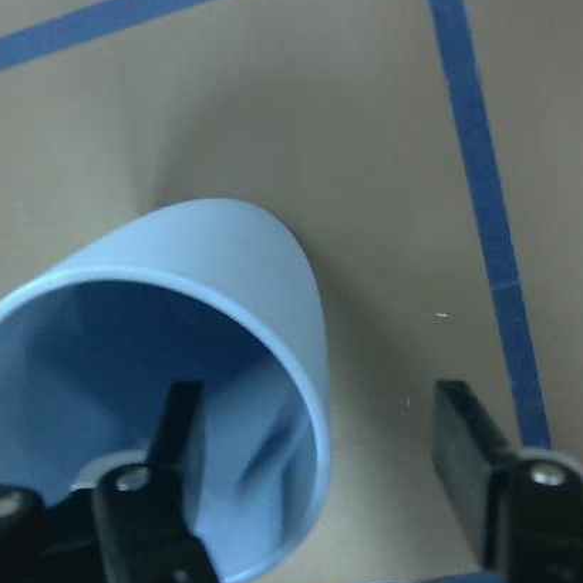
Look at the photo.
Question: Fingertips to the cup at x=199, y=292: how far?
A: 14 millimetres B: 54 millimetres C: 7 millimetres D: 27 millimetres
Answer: B: 54 millimetres

